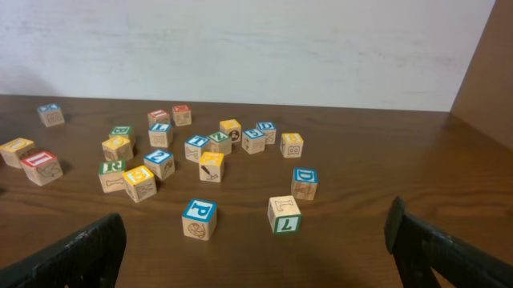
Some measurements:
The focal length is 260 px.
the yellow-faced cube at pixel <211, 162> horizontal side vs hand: Left
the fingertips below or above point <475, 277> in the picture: Above
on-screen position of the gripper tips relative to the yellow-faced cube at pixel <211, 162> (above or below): Below
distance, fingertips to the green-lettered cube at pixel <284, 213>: 20.0 cm
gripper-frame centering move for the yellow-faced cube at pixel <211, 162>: Left 6.0 cm / down 10.2 cm
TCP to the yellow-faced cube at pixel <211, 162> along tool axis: 24.2 cm
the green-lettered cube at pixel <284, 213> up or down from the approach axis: Down
